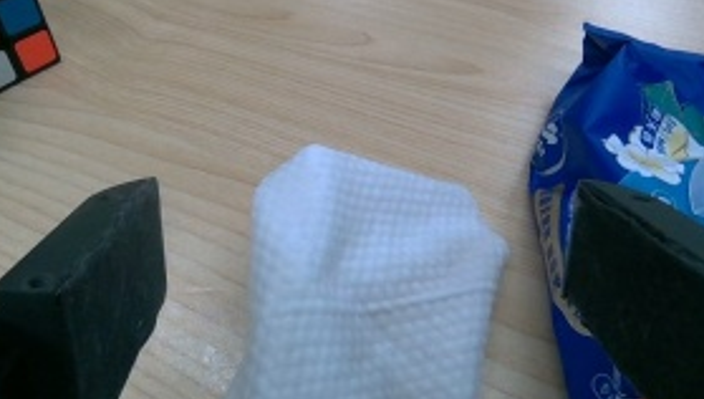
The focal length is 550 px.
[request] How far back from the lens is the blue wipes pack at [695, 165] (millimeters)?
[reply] 159 mm.
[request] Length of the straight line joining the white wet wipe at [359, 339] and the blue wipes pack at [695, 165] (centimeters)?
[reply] 10.7 cm.
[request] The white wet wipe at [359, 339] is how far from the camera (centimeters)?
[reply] 13.5 cm.
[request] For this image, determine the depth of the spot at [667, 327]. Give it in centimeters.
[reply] 7.5 cm.
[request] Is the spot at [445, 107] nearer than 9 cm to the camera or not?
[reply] No.
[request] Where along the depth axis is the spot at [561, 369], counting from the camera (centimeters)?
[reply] 15.5 cm.
